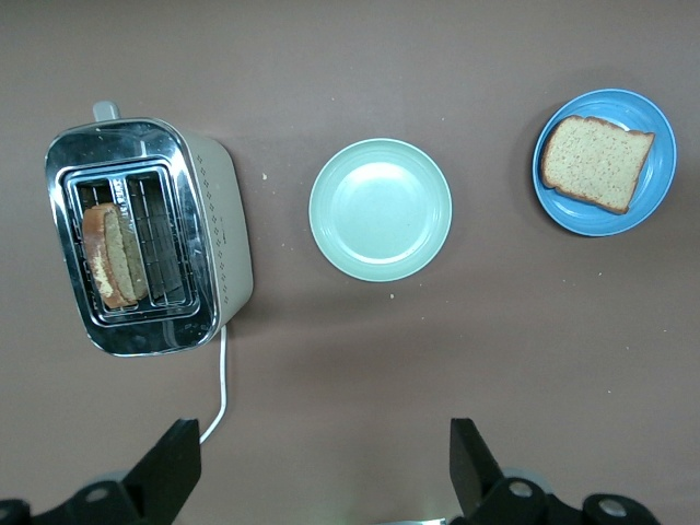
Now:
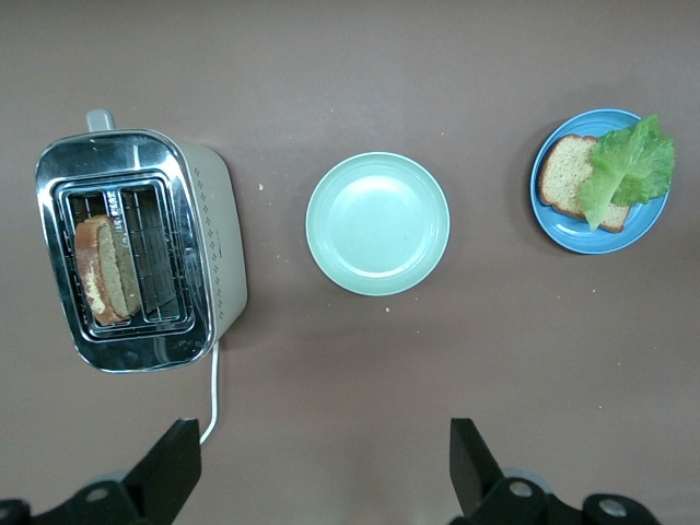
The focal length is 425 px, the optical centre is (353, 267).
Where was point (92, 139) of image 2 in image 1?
[98, 128]
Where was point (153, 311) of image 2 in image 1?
[160, 296]
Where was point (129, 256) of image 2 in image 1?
[136, 242]
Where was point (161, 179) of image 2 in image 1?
[165, 166]
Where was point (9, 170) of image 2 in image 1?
[22, 166]
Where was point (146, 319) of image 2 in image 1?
[153, 304]
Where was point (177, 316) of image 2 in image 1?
[183, 300]
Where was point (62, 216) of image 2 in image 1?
[71, 204]
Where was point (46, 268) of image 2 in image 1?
[59, 261]
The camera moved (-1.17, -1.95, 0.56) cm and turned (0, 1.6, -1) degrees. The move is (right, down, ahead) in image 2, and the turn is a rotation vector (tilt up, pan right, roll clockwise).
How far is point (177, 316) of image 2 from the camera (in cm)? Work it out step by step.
Match in image 1: (183, 300)
Lens distortion: small
Corrected for the turn = (183, 300) rotated by (0, -1.6, 1) degrees = (169, 297)
Parallax in y = 297 - 316 = -19 px
Pixels from centre = 297 - 267 = 30 px
Depth = (focal length * move down - pixels from centre * move ahead) / parallax = (425 * (-1.95) - 30 * 0.56) / (-19) = (-828.75 - 16.8) / (-19) = -845.55 / (-19) = 44.5 cm
